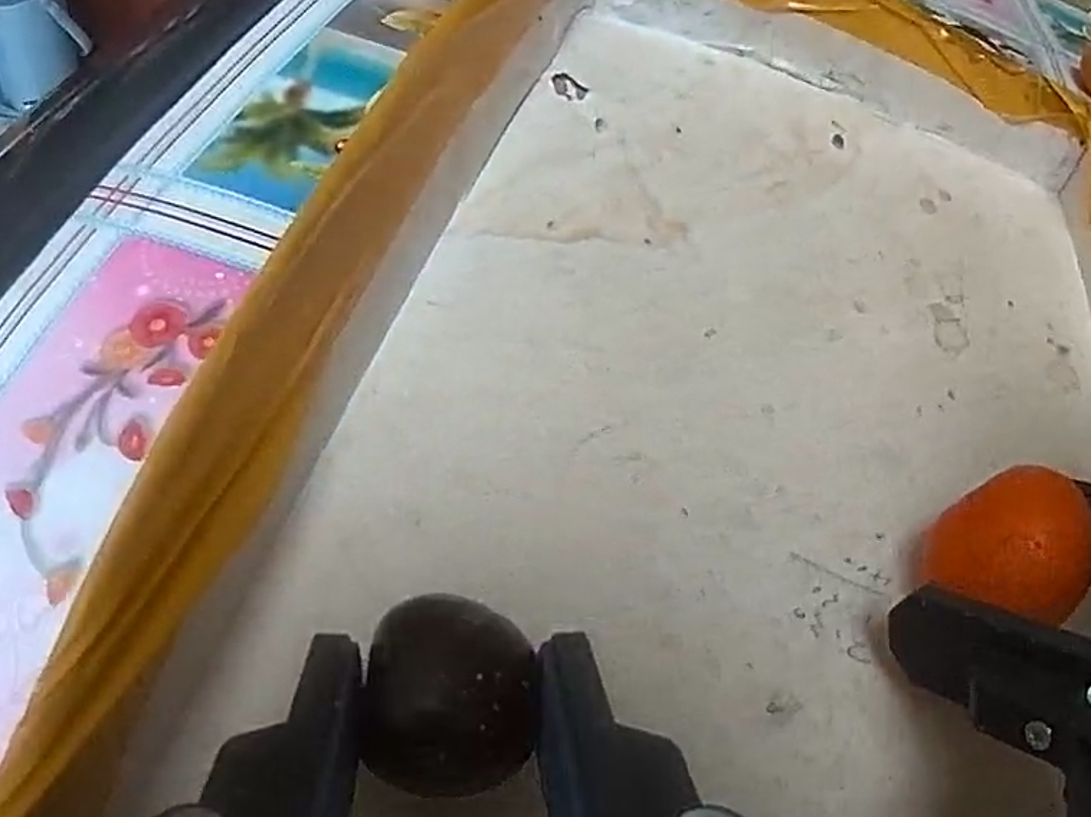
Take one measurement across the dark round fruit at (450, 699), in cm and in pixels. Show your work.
True span ≈ 2.8 cm
Edges: (443, 797), (459, 596)
Apparent span = √((459 - 443)² + (797 - 596)²) = 202 px
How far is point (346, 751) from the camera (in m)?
0.099
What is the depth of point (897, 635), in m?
0.134
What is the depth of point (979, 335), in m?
0.196
